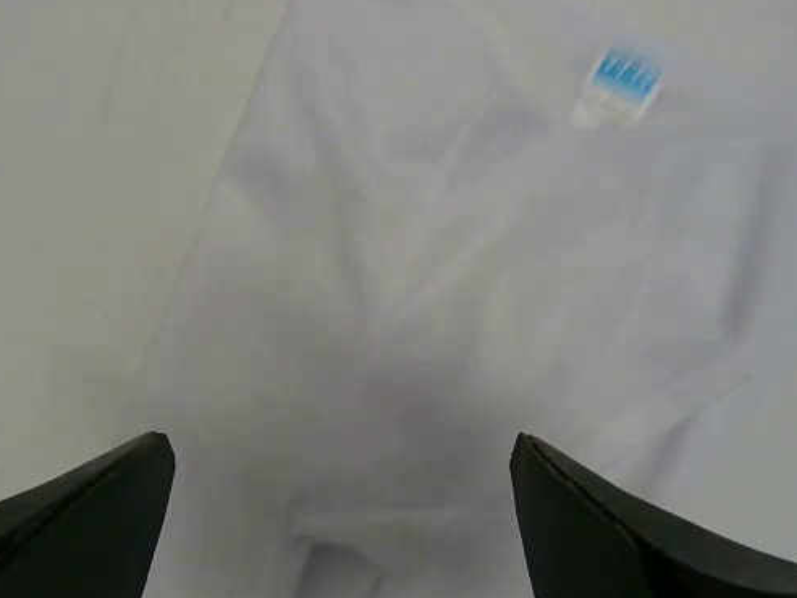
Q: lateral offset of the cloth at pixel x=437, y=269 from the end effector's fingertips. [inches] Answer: 1.3 inches to the right
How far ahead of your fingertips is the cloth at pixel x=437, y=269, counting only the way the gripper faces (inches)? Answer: About 4.1 inches
